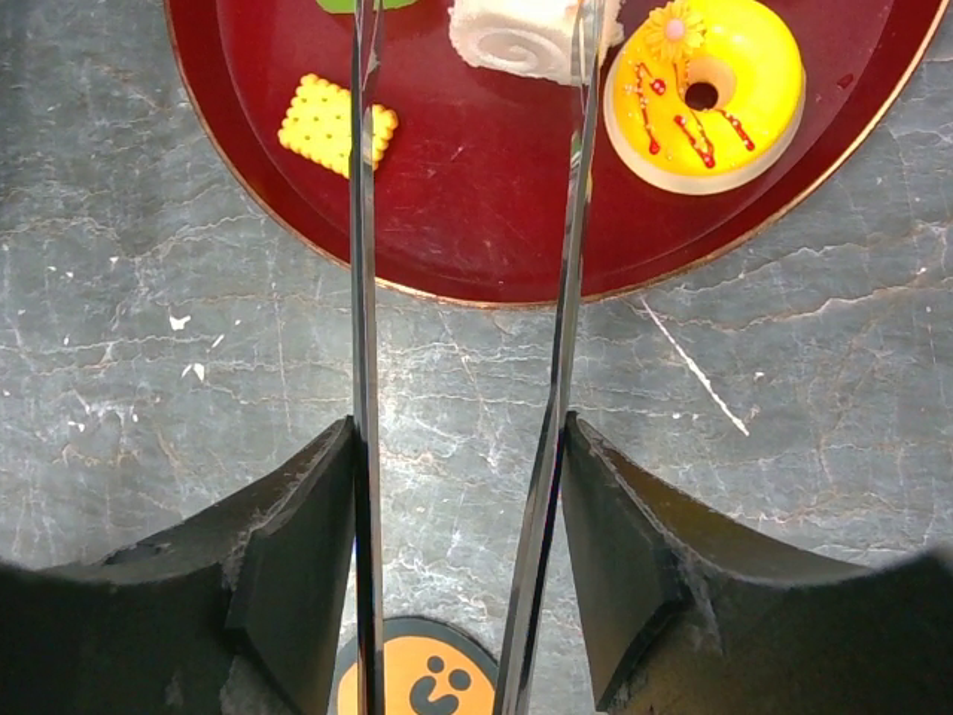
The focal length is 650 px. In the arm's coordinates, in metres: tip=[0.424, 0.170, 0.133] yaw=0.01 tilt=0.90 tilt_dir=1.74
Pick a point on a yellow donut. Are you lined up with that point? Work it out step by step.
Yellow donut: at (705, 81)
Spot straight below the gripper: (520, 399)
Error right in the picture ≈ 0.069 m
Error up in the picture ≈ 0.115 m
Picture right, in the arm's axes = (cos(yaw), sin(yaw)) = (cos(0.01), sin(0.01)) = (1.000, 0.010)
Picture up, in the arm's axes = (-sin(yaw), cos(yaw)) = (-0.010, 1.000)
Move = error right · picture right + error up · picture up = 0.069 · (1.000, 0.010) + 0.115 · (-0.010, 1.000) = (0.068, 0.116) m
Target = tip + move = (0.424, 0.170) + (0.068, 0.116) = (0.492, 0.286) m
Distance to move = √(0.068² + 0.116²) = 0.134 m
Lined up (within 0.02 m)? 0.134 ≥ 0.02, so no
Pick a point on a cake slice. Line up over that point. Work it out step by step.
Cake slice: at (508, 33)
Spot straight below the gripper: (520, 399)
Error right in the picture ≈ 0.000 m
Error up in the picture ≈ 0.132 m
Picture right, in the arm's axes = (cos(yaw), sin(yaw)) = (cos(0.01), sin(0.01)) = (1.000, 0.010)
Picture up, in the arm's axes = (-sin(yaw), cos(yaw)) = (-0.010, 1.000)
Move = error right · picture right + error up · picture up = 0.000 · (1.000, 0.010) + 0.132 · (-0.010, 1.000) = (-0.001, 0.132) m
Target = tip + move = (0.424, 0.170) + (-0.001, 0.132) = (0.423, 0.302) m
Distance to move = √((-0.001)² + 0.132²) = 0.132 m
Lined up already (within 0.02 m)? 0.132 ≥ 0.02, so no
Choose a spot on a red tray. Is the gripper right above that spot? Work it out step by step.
Red tray: at (472, 170)
Spot straight below the gripper: (520, 399)
Error right in the picture ≈ -0.019 m
Error up in the picture ≈ 0.095 m
Picture right, in the arm's axes = (cos(yaw), sin(yaw)) = (cos(0.01), sin(0.01)) = (1.000, 0.010)
Picture up, in the arm's axes = (-sin(yaw), cos(yaw)) = (-0.010, 1.000)
Move = error right · picture right + error up · picture up = -0.019 · (1.000, 0.010) + 0.095 · (-0.010, 1.000) = (-0.020, 0.095) m
Target = tip + move = (0.424, 0.170) + (-0.020, 0.095) = (0.404, 0.265) m
Distance to move = √((-0.020)² + 0.095²) = 0.097 m
Lined up (within 0.02 m)? 0.097 ≥ 0.02, so no
